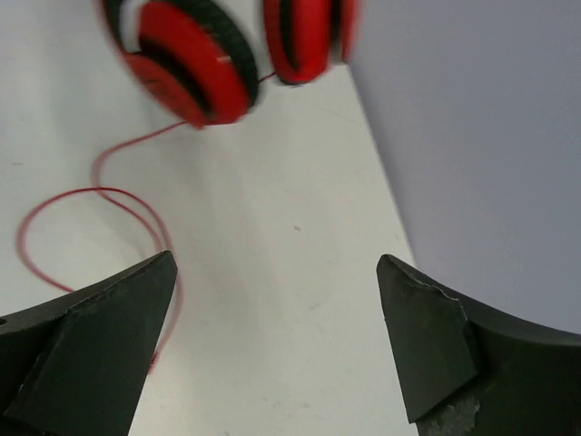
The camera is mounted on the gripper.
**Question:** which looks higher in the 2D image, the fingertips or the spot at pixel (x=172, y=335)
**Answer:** the fingertips

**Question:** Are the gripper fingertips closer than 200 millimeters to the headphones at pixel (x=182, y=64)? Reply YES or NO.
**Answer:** YES

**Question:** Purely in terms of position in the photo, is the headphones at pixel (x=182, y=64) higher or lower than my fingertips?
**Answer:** higher

